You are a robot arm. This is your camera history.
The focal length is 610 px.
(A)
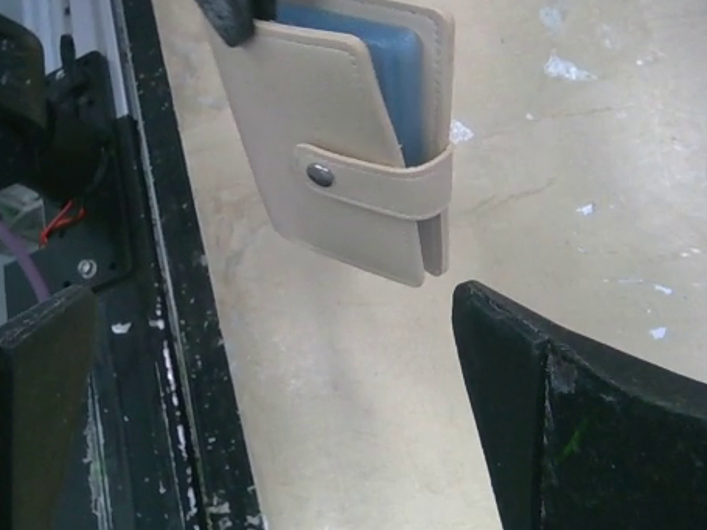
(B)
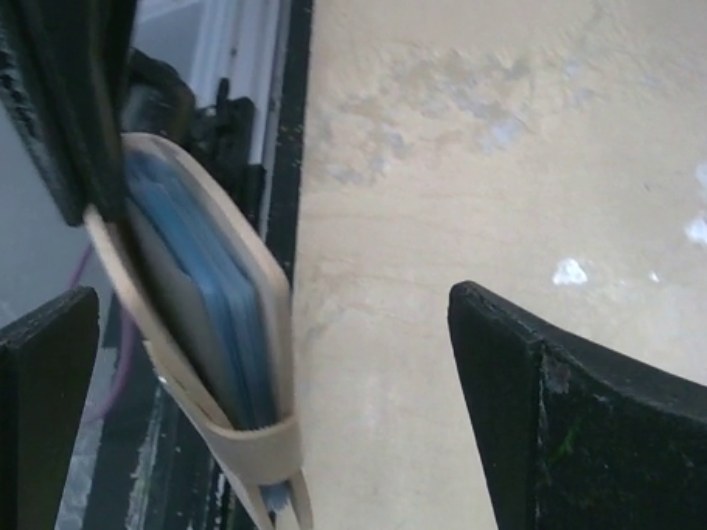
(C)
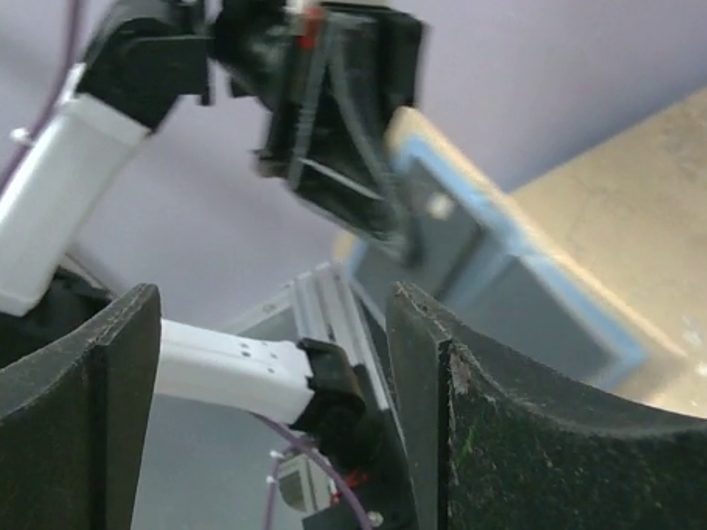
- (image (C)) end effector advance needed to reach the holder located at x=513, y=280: 0.063 meters
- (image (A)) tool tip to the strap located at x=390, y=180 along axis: 0.044 meters
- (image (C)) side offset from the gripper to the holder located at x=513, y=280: 0.102 meters to the right
